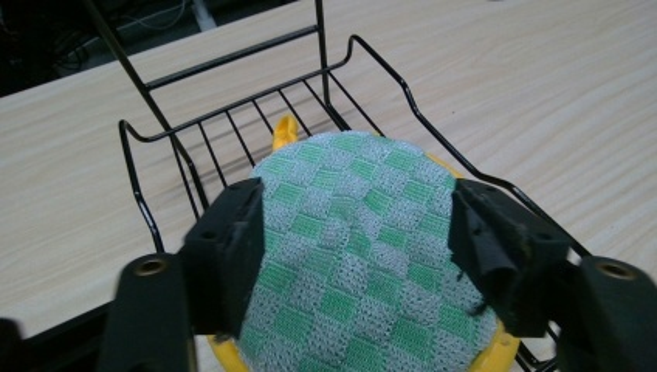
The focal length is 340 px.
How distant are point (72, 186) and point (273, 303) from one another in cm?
19.6

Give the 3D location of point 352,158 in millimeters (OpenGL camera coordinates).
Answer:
(10, 11, -140)

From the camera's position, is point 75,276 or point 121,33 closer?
point 75,276

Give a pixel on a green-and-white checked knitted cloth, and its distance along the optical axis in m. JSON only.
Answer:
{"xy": [352, 256], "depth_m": 0.114}

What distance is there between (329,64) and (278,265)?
0.671ft

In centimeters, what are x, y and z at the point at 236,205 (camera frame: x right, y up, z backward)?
(-2.3, -0.5, -8.2)

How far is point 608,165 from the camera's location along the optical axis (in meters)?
0.20

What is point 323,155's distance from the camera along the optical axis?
0.467ft

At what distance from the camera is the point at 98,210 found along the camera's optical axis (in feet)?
0.69

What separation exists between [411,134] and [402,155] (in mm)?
97

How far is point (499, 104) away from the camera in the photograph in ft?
0.78

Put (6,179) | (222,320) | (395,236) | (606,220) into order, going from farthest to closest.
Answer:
(6,179)
(606,220)
(395,236)
(222,320)

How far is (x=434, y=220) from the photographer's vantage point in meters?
0.12

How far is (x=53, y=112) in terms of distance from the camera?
0.872 feet

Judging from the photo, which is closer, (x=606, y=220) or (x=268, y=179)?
(x=268, y=179)

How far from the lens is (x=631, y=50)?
0.26 metres

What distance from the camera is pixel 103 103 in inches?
10.56

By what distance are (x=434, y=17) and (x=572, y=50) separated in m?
0.11
